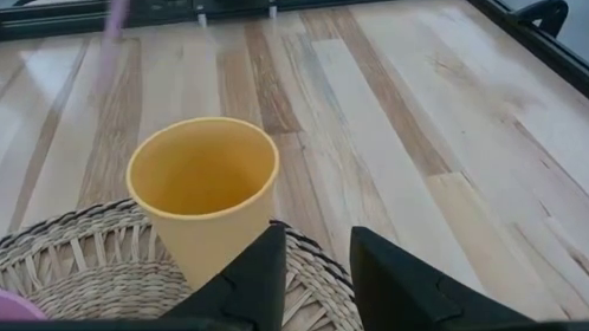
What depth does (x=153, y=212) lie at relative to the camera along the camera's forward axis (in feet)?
0.57

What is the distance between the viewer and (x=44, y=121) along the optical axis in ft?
1.34

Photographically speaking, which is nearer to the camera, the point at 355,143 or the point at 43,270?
the point at 43,270

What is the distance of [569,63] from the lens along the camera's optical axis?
444 millimetres

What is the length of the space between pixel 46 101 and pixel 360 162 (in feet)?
1.18

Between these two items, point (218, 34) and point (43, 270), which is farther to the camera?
point (218, 34)

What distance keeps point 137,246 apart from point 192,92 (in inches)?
8.27

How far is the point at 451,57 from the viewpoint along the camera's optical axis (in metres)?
0.48

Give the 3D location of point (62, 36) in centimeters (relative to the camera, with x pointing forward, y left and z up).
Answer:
(54.8, 33.5, 18.6)

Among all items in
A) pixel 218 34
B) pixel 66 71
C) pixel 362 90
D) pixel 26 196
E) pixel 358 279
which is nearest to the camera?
pixel 358 279

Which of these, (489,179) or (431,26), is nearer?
(489,179)

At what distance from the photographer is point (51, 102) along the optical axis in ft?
1.42

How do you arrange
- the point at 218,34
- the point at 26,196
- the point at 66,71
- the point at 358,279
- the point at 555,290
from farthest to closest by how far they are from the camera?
the point at 218,34, the point at 66,71, the point at 26,196, the point at 555,290, the point at 358,279

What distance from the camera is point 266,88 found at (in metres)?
0.44

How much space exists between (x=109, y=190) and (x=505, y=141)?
37.0 centimetres

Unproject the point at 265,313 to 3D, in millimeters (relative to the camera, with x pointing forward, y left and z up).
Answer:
(66, 5, -26)

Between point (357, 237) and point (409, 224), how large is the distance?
8.69 inches

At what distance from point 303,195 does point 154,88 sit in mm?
239

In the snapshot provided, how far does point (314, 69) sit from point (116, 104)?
0.23 meters

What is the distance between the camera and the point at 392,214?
0.31 meters

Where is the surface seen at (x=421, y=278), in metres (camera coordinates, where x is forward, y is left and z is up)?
(0.074, -0.024, -0.022)

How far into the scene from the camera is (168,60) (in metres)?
0.49

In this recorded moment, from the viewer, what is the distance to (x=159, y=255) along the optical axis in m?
0.28
